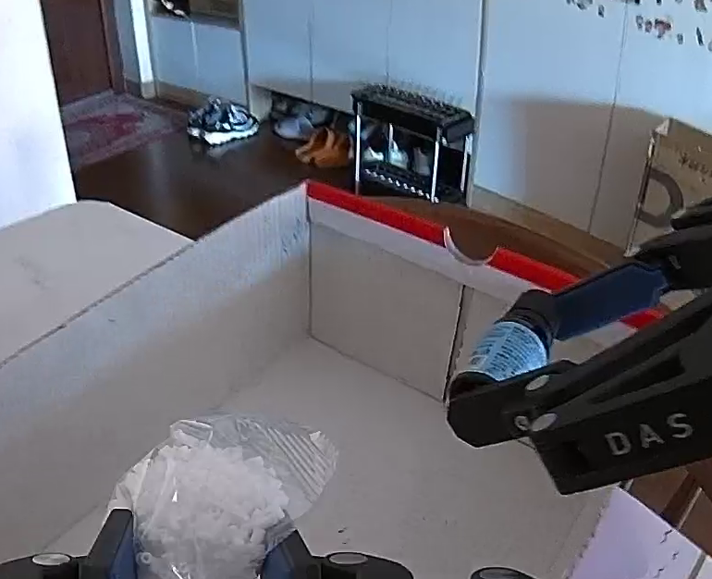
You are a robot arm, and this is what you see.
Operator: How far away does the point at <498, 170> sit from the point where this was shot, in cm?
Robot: 194.0 centimetres
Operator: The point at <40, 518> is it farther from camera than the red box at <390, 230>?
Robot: No
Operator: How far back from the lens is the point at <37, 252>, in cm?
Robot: 51.6 centimetres
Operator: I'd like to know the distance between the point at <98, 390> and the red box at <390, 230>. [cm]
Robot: 16.2 centimetres
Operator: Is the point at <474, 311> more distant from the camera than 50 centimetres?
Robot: No
